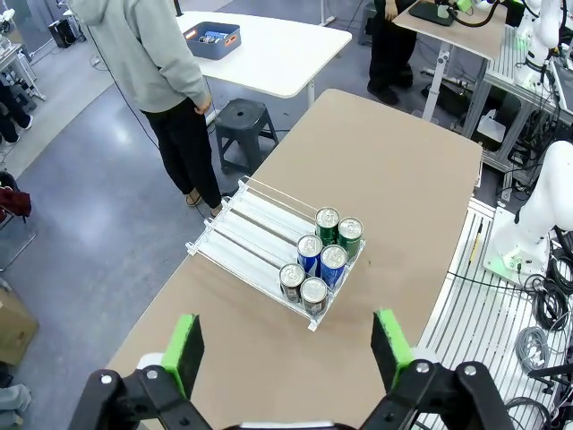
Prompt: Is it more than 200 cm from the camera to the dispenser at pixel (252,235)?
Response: nope

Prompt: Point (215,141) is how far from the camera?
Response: 230 cm

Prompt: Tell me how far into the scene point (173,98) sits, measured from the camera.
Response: 115 cm

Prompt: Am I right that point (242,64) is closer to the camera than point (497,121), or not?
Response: yep

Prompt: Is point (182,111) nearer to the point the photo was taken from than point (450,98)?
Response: yep

